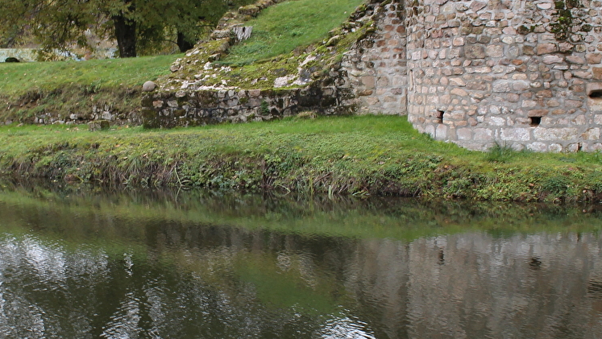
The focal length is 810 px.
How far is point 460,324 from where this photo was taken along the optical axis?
7620 mm

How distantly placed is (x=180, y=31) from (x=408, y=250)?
15.4 metres

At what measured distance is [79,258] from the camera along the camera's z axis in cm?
1025

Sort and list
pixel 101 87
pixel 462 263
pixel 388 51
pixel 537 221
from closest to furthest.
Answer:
pixel 462 263 → pixel 537 221 → pixel 388 51 → pixel 101 87

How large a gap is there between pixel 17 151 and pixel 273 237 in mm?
10174

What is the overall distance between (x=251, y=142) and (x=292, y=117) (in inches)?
76.0

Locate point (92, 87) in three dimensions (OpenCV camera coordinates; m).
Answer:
(-5.86, -2.32, 22.14)

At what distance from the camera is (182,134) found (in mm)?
17520

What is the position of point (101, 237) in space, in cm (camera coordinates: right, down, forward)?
(-290, 100, 1152)

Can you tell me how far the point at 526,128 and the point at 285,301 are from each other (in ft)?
23.5

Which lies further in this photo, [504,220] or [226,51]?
[226,51]

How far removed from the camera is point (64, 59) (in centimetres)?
2778

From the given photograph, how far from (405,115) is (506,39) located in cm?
368

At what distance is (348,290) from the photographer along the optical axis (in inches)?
345

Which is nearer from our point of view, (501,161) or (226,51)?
(501,161)

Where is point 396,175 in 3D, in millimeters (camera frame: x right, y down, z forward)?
(1612, 95, 14197)

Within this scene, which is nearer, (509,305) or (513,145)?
(509,305)

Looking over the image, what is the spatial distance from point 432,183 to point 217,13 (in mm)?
12311

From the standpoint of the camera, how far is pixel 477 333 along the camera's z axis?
24.1 ft

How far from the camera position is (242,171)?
51.0ft

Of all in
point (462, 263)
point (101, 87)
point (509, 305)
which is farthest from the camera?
point (101, 87)

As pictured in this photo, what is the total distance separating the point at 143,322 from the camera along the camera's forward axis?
756 centimetres

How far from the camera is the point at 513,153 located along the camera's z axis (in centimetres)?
1398
